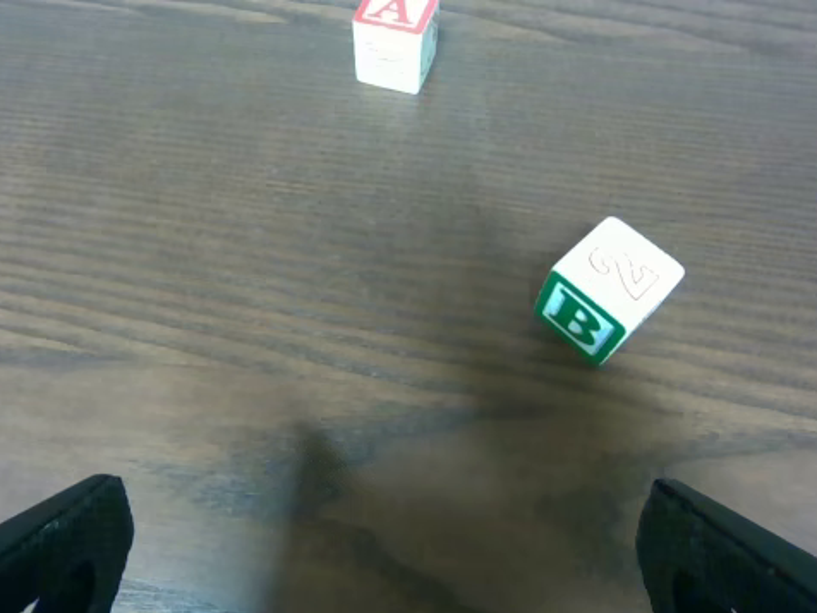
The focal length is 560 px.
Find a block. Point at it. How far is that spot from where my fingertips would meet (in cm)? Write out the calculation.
Where the fingertips would meet: at (374, 507), depth: about 9.5 cm
Block: at (610, 282), depth: about 17.1 cm
Ahead = object depth - fingertip depth = 17.1 - 9.5 = 7.6 cm
Right of the fingertips: about 7.2 cm
Down from the fingertips: about -4.2 cm
Total distance = sqrt(ahead^2 + right^2 + down^2) = sqrt(7.6^2 + 7.2^2 + (-4.2)^2) = 11.3 cm
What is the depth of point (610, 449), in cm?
17.8
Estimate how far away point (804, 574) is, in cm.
6.2
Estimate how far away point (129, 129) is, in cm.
24.2
